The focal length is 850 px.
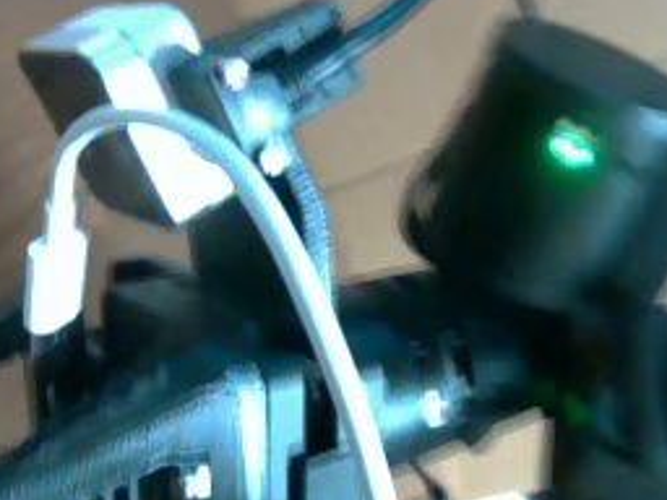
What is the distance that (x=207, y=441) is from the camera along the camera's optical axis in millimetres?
151

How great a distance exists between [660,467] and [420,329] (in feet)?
0.238

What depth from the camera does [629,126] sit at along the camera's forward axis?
188mm

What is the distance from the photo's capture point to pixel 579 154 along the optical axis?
19.2cm

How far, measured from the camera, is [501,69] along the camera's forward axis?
0.658ft

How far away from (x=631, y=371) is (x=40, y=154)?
0.460 meters

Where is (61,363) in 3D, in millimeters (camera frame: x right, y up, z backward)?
(-65, -28, -208)

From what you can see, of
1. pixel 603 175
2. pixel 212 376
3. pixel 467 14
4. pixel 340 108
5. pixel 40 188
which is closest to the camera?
pixel 212 376

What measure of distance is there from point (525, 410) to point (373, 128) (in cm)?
68.9

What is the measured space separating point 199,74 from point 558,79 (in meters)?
0.080

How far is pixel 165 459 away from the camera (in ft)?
0.490

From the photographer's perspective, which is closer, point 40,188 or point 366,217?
point 40,188

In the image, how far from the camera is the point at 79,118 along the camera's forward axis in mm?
174

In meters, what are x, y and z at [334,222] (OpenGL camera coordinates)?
(0.003, 0.029, -0.949)

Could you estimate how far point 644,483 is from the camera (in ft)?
0.697

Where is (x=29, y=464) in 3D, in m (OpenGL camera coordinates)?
(-0.052, -0.037, -0.146)

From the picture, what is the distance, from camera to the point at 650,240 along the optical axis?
0.665 feet

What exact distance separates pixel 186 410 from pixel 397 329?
0.262 feet

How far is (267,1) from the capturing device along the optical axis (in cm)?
90.8

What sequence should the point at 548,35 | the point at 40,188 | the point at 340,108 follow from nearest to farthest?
the point at 548,35 < the point at 40,188 < the point at 340,108

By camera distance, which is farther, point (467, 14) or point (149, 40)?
point (467, 14)

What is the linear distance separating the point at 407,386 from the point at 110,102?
97 millimetres

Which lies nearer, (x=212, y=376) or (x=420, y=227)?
(x=212, y=376)
